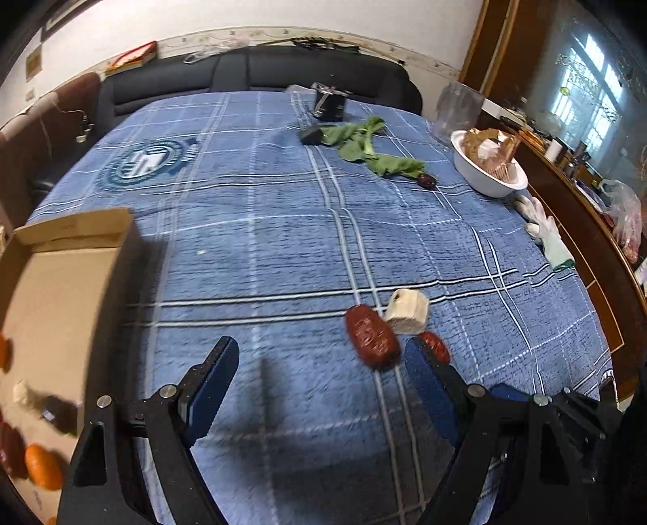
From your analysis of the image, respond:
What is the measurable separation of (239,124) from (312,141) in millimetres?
136

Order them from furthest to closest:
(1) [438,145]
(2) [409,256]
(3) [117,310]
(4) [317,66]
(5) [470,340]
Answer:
(4) [317,66]
(1) [438,145]
(2) [409,256]
(5) [470,340]
(3) [117,310]

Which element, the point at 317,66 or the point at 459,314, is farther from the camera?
the point at 317,66

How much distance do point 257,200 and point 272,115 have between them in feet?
0.853

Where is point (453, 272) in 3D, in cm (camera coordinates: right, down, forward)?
(12.2, 0.1, 20.9)

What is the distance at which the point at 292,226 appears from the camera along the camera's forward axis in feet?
0.666

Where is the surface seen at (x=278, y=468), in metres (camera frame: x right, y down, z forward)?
(-0.024, 0.105, 0.101)

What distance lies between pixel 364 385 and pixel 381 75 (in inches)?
53.15

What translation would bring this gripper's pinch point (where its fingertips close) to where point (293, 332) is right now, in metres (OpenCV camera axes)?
(-0.018, 0.003, 0.023)

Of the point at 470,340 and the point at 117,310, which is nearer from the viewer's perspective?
the point at 117,310

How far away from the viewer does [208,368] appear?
85 mm

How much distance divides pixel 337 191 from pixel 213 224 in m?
0.125

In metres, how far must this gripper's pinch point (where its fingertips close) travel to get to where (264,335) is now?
0.040

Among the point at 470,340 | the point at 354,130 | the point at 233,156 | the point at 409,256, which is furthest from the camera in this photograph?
the point at 354,130

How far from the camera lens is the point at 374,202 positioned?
240 millimetres

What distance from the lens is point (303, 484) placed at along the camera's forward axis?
0.097m

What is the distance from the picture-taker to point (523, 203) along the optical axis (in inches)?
12.74

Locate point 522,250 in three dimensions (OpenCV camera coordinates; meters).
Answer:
(0.270, -0.028, 0.256)

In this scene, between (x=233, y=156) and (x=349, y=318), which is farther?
(x=233, y=156)

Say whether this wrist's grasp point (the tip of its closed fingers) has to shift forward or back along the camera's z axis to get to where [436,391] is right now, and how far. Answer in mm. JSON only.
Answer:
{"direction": "back", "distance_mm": 52}

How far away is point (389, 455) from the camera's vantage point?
0.368 feet

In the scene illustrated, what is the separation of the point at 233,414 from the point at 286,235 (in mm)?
138

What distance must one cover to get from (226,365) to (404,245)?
0.576ft

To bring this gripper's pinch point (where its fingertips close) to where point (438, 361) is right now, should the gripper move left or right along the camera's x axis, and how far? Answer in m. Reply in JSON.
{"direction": "right", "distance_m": 0.049}

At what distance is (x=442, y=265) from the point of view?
212 millimetres

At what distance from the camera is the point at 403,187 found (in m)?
0.274

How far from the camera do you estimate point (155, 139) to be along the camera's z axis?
11.19 inches
